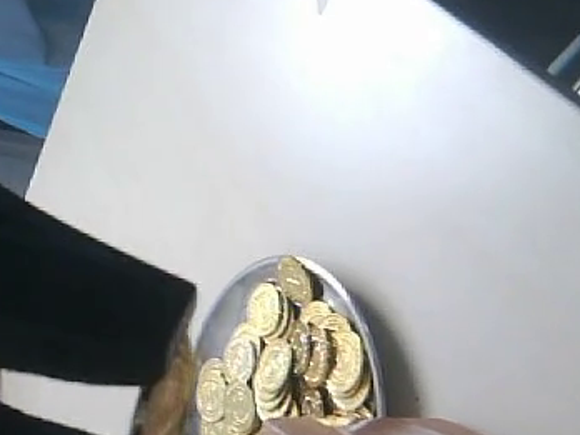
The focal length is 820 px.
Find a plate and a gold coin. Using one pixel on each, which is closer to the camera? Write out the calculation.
Plate: pixel (225, 317), depth: about 56.2 cm
Gold coin: pixel (295, 280), depth: about 49.0 cm
Comparison: 49.0 < 56.2
Closer: gold coin
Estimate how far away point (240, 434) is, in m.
0.532
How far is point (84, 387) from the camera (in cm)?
79.3
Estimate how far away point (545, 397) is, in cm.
34.7
